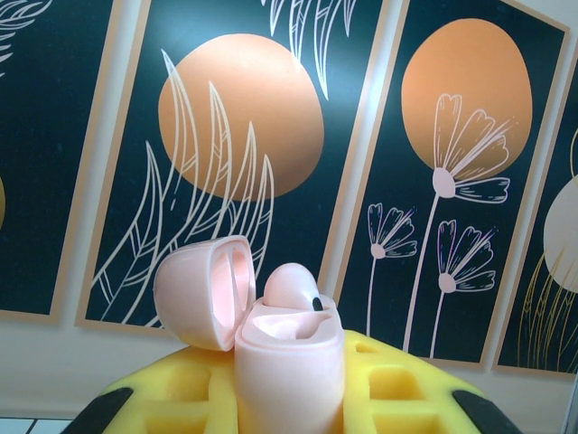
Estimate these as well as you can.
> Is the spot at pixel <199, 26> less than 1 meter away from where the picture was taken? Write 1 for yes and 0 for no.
1
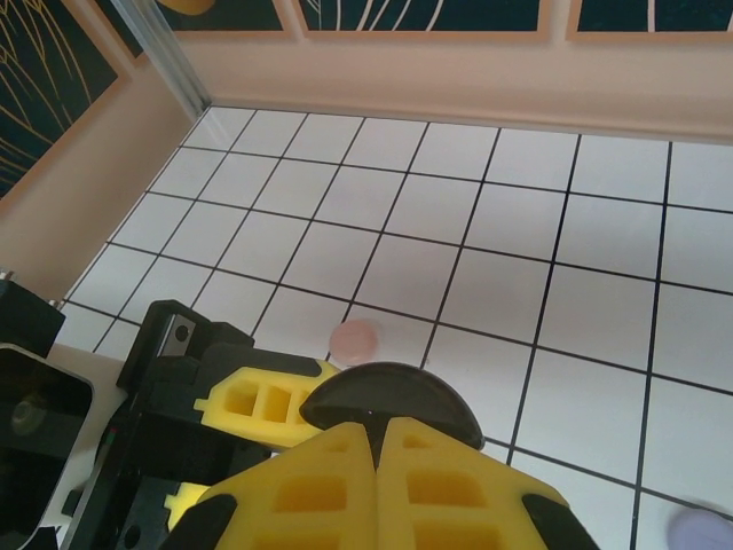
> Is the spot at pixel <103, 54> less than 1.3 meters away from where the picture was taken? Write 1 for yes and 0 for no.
1
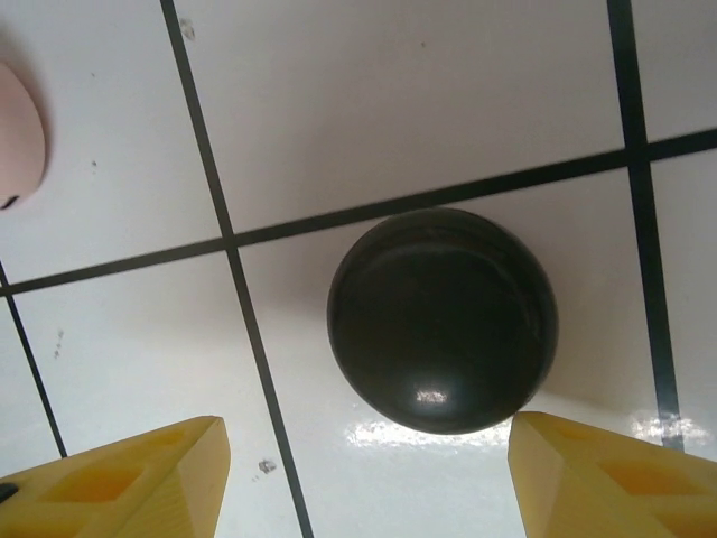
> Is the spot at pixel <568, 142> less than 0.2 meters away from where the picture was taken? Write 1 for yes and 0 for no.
1
